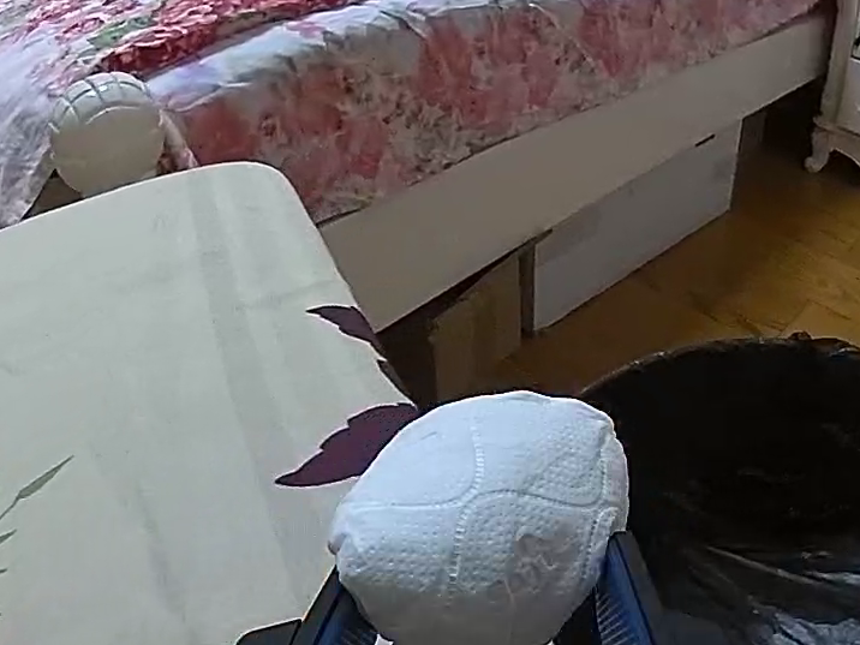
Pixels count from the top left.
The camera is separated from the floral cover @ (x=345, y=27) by 0.638 m.
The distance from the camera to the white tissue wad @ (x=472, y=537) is 0.100 m.
